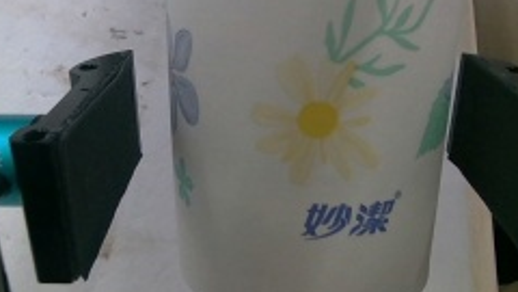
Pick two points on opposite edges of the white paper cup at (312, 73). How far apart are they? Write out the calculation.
Real span ≈ 4.5 cm
Opposite edges: (171, 73), (452, 73)
Span in pixels = 452 − 171 = 281 px
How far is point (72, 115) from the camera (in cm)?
7.9
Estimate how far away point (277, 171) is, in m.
0.065
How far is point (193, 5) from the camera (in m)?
0.071
